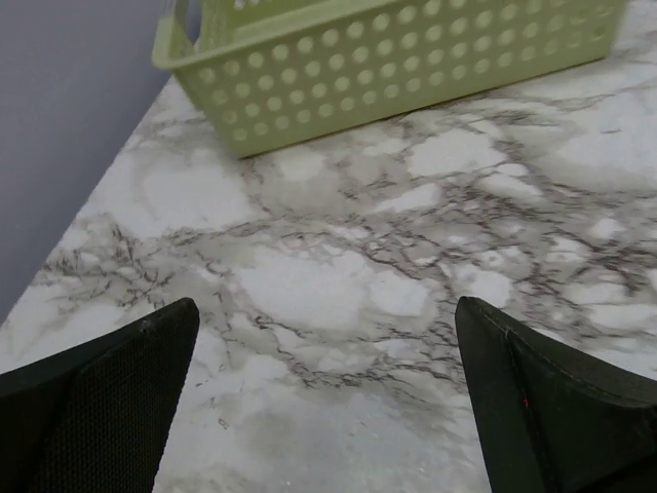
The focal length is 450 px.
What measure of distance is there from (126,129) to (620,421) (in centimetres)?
44.9

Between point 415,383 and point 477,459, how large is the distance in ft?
0.131

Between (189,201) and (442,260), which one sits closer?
(442,260)

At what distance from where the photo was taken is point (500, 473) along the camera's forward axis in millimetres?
109

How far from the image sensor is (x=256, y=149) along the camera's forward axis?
31.2 cm

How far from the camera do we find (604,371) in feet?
0.271

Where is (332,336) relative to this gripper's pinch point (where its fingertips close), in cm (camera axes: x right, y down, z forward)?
(0.3, 2.5, 7.5)

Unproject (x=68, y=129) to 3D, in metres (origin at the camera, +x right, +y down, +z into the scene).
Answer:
(-0.213, -0.095, 0.372)

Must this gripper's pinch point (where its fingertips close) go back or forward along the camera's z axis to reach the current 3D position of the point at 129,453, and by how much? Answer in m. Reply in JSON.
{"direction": "back", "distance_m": 0.046}

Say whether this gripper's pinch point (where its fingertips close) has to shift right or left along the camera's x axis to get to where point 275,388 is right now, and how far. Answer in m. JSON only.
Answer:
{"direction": "left", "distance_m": 0.025}

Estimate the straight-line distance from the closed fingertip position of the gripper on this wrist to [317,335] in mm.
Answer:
81

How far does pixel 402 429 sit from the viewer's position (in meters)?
0.189

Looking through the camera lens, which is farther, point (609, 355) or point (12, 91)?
point (12, 91)

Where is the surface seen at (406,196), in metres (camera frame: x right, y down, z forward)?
(0.046, -0.030, 0.264)

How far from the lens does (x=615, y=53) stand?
0.953ft

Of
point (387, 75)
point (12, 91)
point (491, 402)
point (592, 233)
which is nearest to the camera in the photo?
point (491, 402)

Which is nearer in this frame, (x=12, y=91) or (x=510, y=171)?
(x=510, y=171)

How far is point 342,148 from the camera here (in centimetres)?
30.3

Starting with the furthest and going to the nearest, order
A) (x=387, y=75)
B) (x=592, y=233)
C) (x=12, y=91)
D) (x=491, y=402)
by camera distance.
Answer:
(x=12, y=91) > (x=387, y=75) > (x=592, y=233) > (x=491, y=402)

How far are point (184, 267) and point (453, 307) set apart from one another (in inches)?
6.39

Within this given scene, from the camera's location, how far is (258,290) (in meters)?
0.252

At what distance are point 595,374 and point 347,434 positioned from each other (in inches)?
5.28

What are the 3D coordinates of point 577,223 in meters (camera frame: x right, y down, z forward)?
(0.129, -0.012, 0.224)

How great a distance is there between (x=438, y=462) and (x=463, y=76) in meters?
0.229

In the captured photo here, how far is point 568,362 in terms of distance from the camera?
0.088 m

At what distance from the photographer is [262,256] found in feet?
0.871

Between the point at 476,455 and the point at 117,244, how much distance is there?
0.253m
